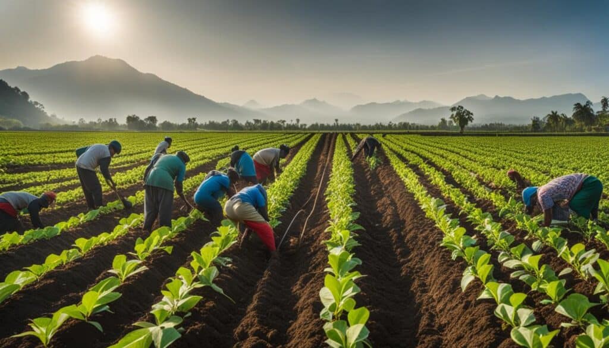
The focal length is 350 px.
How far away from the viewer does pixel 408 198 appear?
391 inches

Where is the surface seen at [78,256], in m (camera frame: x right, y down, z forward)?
(-3.48, 1.26, 5.44)

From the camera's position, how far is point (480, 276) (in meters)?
3.94

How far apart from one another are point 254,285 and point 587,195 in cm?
574

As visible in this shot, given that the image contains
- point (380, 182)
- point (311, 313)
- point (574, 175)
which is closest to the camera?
point (311, 313)

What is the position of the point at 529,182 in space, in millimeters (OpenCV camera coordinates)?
(7845, 312, 12367)

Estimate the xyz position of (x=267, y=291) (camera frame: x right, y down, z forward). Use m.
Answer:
(-0.49, 1.58, 4.74)

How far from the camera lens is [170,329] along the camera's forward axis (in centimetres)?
293

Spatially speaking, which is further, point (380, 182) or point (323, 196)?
point (380, 182)

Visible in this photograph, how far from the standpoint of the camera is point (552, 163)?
63.0ft

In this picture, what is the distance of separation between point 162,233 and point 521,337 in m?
5.10

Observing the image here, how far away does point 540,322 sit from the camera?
3.60m

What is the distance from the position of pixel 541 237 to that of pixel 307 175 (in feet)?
38.0

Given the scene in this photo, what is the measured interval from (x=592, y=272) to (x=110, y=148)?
9367mm

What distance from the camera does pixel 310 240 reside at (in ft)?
23.0

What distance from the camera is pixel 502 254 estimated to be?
491 centimetres

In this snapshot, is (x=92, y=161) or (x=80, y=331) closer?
(x=80, y=331)

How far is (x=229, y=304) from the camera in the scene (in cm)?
448

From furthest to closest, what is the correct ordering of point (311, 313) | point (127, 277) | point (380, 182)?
point (380, 182) > point (127, 277) > point (311, 313)

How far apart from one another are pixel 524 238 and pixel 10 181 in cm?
1736

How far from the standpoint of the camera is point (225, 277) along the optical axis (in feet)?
16.1

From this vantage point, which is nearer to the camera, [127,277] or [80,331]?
[80,331]

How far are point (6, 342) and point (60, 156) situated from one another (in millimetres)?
23877
